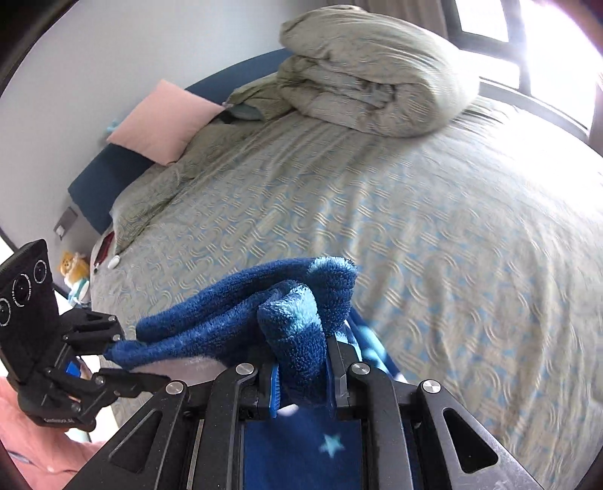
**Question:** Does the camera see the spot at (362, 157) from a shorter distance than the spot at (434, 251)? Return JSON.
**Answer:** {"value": false}

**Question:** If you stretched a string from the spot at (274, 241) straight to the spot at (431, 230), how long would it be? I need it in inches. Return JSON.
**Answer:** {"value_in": 10.6}

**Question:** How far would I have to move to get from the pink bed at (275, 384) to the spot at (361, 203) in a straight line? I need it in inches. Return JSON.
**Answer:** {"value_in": null}

